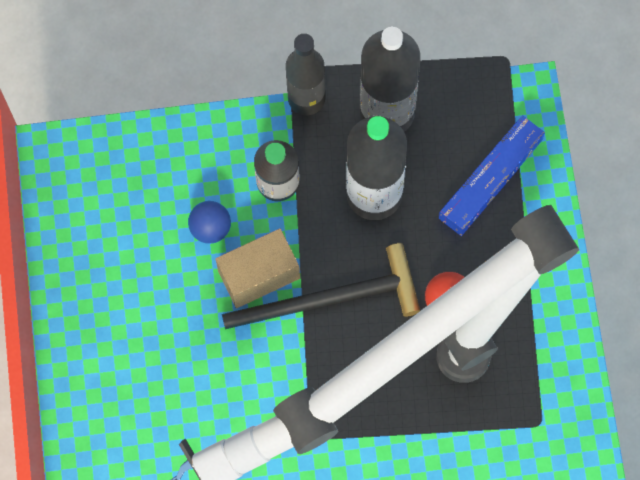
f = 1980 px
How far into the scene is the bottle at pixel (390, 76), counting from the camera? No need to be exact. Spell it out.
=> two hundred ninety-one centimetres
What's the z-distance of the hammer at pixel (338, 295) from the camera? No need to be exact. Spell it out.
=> three hundred four centimetres
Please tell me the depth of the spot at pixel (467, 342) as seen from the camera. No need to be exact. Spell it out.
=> two hundred eighty-eight centimetres
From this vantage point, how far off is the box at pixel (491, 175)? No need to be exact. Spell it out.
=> three hundred eight centimetres
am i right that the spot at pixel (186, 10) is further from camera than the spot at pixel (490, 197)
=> yes
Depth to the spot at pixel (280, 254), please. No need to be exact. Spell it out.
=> three hundred one centimetres
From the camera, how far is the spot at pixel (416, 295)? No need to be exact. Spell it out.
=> three hundred seven centimetres
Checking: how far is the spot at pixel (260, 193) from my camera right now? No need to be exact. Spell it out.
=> three hundred twelve centimetres
